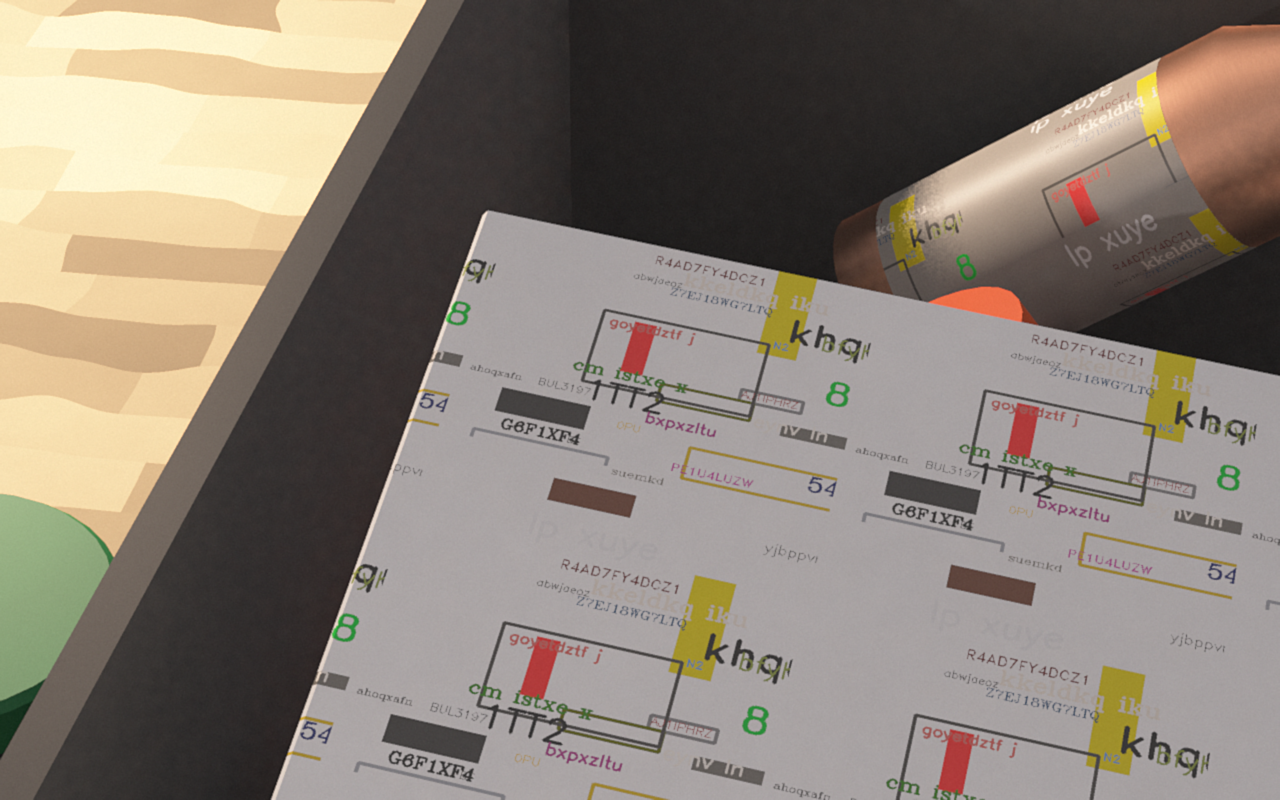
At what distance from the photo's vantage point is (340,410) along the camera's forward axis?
0.72 metres

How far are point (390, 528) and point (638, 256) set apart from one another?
76 millimetres

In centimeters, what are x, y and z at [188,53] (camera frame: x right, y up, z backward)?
(-16.4, 12.6, -109.9)

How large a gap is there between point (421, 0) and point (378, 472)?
408 mm

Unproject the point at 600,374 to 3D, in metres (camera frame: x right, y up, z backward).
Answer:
(-0.007, 0.005, -0.542)

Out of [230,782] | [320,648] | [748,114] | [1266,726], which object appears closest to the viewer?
[1266,726]

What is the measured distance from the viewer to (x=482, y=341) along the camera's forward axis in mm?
546

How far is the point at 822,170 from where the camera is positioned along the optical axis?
0.93 m

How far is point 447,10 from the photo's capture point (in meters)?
0.78

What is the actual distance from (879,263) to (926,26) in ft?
0.26

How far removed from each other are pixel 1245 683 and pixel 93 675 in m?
0.22

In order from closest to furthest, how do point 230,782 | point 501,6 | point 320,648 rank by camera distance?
point 230,782
point 320,648
point 501,6

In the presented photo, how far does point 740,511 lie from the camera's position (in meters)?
0.53

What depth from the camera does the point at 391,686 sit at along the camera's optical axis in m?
0.50

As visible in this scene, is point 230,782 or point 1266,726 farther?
point 230,782

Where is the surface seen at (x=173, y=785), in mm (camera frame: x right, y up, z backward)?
(-97, -80, -628)

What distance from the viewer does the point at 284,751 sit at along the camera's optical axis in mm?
708

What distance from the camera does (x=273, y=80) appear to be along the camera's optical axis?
1.08 meters

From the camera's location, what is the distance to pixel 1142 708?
0.50 meters

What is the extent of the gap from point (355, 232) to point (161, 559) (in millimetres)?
133

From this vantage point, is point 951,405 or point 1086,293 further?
point 1086,293

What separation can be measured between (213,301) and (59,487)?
0.10 m

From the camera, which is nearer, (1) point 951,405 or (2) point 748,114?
(1) point 951,405
